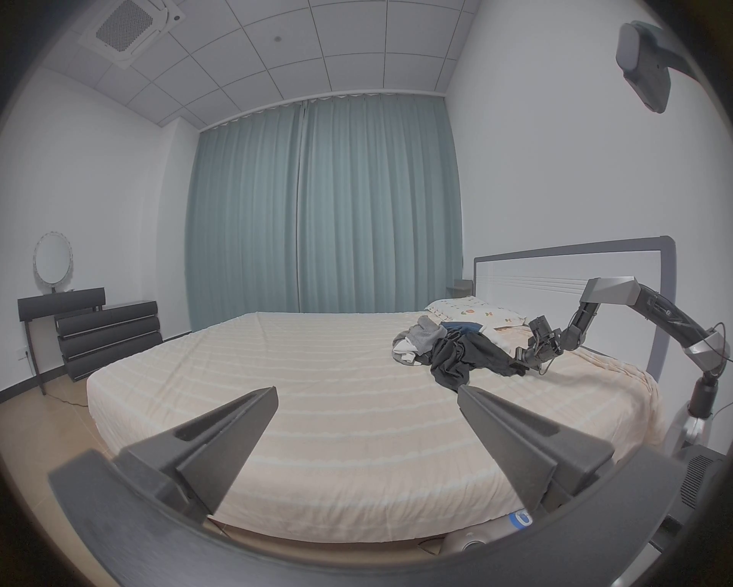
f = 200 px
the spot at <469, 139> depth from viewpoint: 4.7 ft.
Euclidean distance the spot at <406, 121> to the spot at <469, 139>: 2.5 ft.
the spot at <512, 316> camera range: 3.3 ft.
